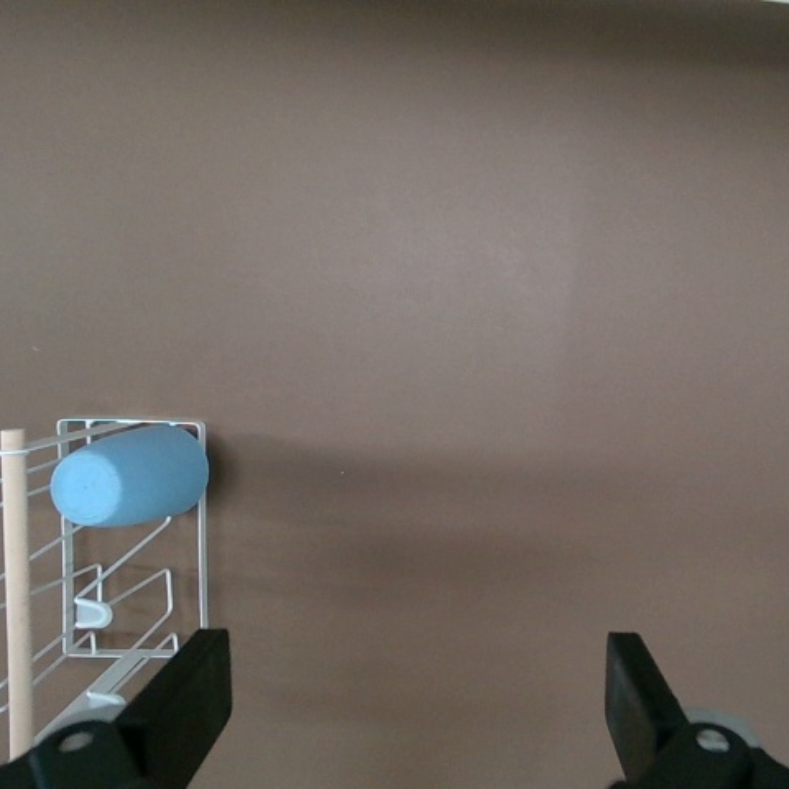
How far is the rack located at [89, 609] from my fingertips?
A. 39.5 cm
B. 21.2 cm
A. 39.5 cm
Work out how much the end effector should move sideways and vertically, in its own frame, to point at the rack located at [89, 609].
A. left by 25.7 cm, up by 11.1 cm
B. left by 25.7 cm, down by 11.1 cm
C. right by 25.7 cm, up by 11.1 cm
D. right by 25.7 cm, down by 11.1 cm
B. left by 25.7 cm, down by 11.1 cm
